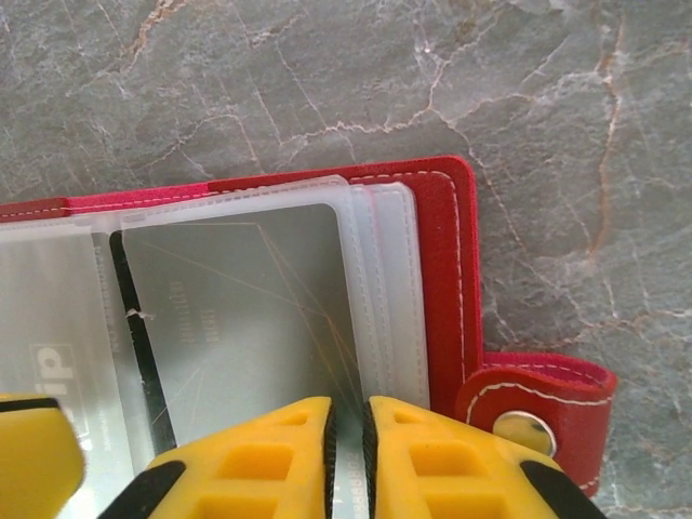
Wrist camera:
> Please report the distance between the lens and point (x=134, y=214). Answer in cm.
9.9 centimetres
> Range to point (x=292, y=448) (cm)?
6.8 centimetres
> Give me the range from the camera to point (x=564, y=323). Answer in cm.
8.6 centimetres
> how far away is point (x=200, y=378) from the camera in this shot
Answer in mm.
100 millimetres
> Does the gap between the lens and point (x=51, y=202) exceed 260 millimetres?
no
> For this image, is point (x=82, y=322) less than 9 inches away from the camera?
yes
